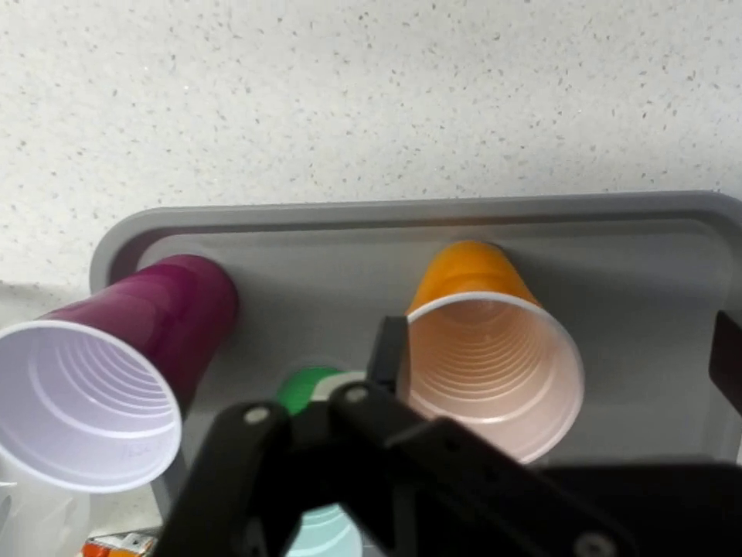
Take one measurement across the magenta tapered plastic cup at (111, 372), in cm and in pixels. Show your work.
Physical size: about 8.7 cm
Edges: (81, 301), (157, 476)
Size in pixels = sqrt((157 - 81)^2 + (476 - 301)^2) = 191 px
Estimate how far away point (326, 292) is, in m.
0.359
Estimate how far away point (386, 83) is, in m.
0.311
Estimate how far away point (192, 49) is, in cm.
30.3
